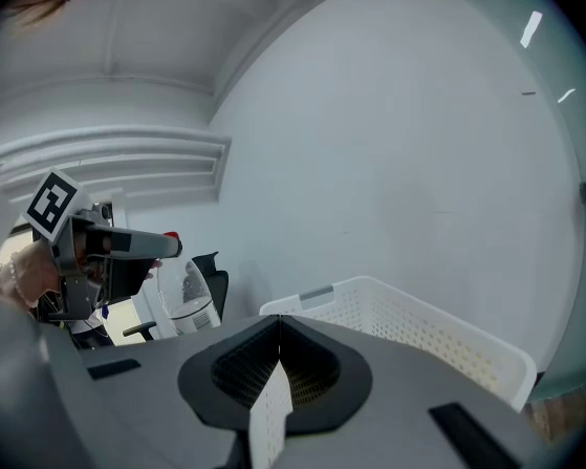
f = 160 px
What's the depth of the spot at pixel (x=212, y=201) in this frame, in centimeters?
It's 152.6 cm away.
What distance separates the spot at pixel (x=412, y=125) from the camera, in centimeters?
That's 48.9 cm.
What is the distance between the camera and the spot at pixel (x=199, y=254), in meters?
The depth is 1.420 m.
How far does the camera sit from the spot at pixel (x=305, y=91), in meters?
Maybe 0.718 m.
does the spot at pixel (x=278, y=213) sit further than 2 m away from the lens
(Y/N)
N
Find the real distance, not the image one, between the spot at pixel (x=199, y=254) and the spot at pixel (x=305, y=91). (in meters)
Around 1.582 m, point to point.
